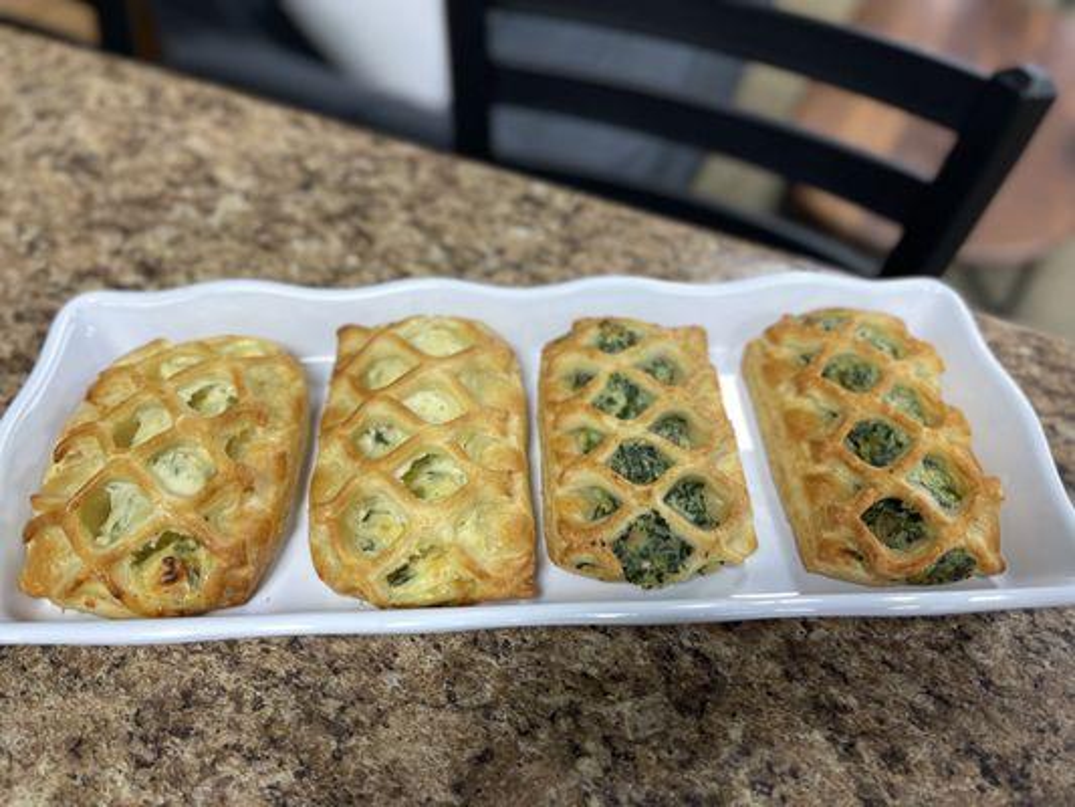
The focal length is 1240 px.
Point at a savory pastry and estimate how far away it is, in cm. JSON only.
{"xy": [424, 467], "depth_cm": 43.5}
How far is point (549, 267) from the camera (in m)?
0.554
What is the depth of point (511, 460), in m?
0.437
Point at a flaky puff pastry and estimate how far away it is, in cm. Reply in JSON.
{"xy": [170, 481], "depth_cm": 42.6}
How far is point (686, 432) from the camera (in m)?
0.453
